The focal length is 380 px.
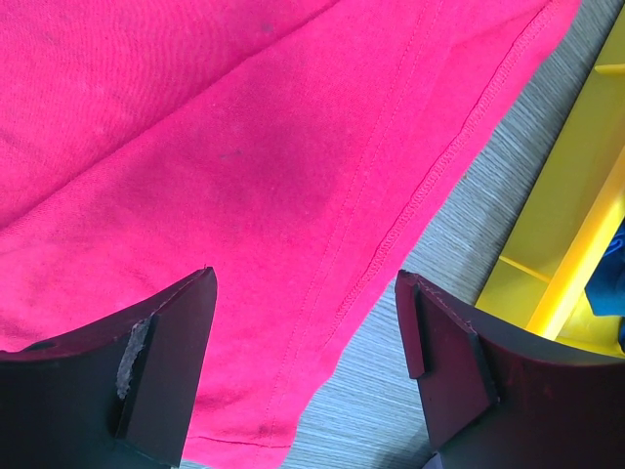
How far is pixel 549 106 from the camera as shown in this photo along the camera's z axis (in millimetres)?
235

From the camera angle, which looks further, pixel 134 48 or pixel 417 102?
pixel 417 102

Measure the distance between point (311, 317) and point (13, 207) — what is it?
0.15 meters

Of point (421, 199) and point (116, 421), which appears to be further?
point (421, 199)

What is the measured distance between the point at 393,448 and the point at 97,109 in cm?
29.5

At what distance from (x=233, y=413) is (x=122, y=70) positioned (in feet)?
0.62

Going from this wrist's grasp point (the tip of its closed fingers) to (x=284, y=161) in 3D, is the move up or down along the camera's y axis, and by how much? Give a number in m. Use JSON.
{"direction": "up", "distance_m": 0.054}

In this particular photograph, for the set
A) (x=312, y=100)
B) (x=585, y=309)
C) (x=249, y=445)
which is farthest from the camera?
(x=585, y=309)

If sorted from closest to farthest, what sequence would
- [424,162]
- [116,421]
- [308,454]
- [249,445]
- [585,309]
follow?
[116,421], [424,162], [249,445], [308,454], [585,309]

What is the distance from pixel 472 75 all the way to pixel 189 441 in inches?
10.38

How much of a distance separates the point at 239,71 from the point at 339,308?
0.14m

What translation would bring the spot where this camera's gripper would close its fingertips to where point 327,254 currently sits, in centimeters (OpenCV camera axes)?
(1.0, -0.7, 6.4)

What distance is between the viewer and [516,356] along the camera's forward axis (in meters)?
0.07

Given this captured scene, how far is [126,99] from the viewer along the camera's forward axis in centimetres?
15.7

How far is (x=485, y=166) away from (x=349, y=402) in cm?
17.7

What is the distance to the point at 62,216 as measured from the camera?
0.16m

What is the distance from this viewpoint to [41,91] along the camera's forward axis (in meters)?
0.15

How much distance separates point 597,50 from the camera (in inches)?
9.21

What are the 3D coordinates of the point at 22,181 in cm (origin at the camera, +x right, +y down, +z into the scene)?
(-11.9, -2.2, 15.5)

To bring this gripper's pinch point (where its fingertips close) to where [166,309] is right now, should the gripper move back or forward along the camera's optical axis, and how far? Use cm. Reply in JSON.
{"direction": "back", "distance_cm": 4.8}

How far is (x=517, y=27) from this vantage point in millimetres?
207

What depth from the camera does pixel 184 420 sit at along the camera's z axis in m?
0.12

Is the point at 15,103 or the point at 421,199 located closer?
the point at 15,103

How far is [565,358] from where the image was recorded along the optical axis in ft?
0.22

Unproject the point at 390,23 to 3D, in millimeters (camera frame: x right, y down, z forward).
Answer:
(37, -101, 183)

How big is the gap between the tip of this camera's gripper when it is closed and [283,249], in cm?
5.7

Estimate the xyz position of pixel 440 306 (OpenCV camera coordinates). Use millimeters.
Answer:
(35, 20, 106)
